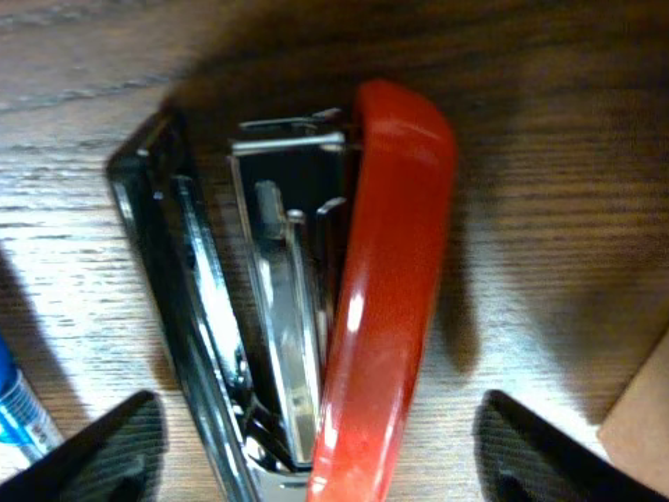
**Question:** I'm checking: point (481,194) further than 10 centimeters from the camera?
**Answer:** no

**Question:** Point (134,386) is how far from the camera? Answer in cm. A rough figure will do. Just the number.
**Answer:** 10

**Question:** Estimate, in the real 3D scene, the distance from point (488,99) to point (49,462). Answer in cm. A rough figure will do. Just the number.
**Answer:** 8

